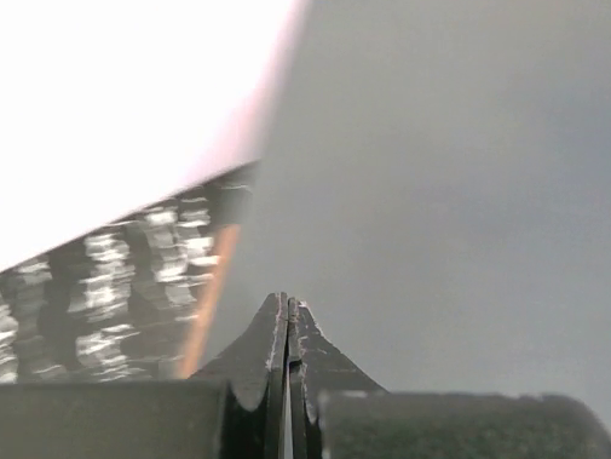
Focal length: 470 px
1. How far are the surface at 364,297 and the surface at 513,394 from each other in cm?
7.1 cm.
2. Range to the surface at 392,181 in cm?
23.7 cm.
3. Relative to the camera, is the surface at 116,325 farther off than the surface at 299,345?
Yes.
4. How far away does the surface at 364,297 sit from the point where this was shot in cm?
20.9 cm.
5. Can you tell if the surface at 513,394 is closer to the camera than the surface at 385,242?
Yes.
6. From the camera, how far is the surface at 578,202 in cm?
22.5 cm.
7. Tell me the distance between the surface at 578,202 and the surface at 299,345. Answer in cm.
18.5 cm.
